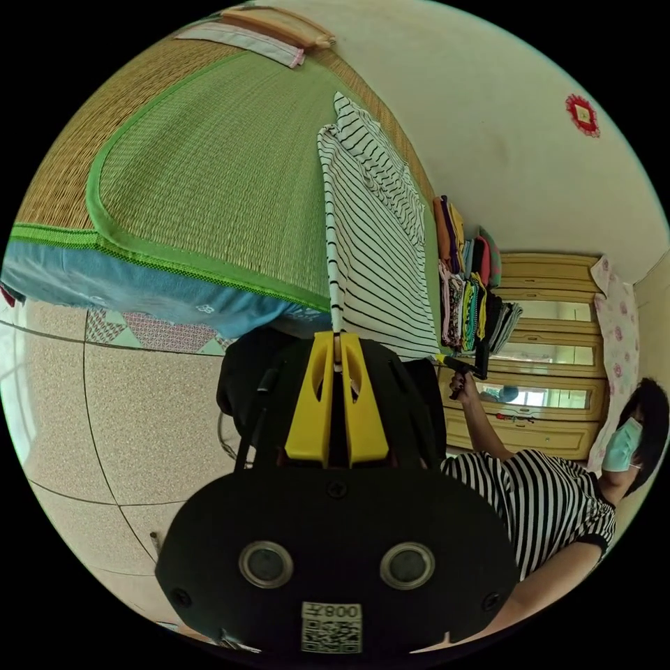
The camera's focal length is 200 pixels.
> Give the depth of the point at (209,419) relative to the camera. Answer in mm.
831 millimeters from the camera.
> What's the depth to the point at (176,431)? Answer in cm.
The depth is 69.3 centimeters.
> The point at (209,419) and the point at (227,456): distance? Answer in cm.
Best guess: 27.1 centimeters.
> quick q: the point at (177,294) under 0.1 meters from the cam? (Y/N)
N
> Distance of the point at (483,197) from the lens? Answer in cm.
I'd estimate 116.5 centimeters.
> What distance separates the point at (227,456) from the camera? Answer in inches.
Looks like 35.6 inches.
